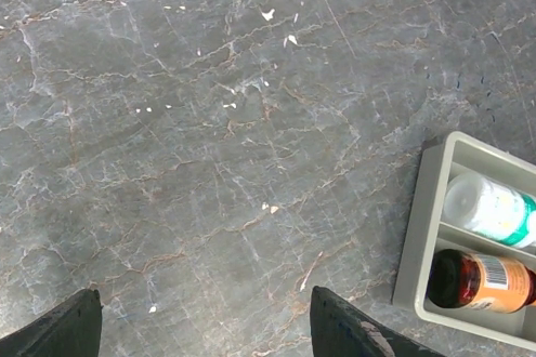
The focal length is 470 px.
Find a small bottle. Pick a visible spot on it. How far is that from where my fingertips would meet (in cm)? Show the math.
Where the fingertips would meet: at (203, 298), depth: about 14.9 cm
Small bottle: at (478, 281), depth: about 33.4 cm
Forward = object depth - fingertip depth = 33.4 - 14.9 = 18.5 cm
Right of the fingertips: about 19.5 cm
Down from the fingertips: about 1.2 cm
Straight-line distance = sqrt(forward^2 + right^2 + down^2) = sqrt(18.5^2 + 19.5^2 + 1.2^2) = 26.9 cm
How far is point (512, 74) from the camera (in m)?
0.414
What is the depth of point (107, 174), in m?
0.302
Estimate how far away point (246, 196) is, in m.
0.331
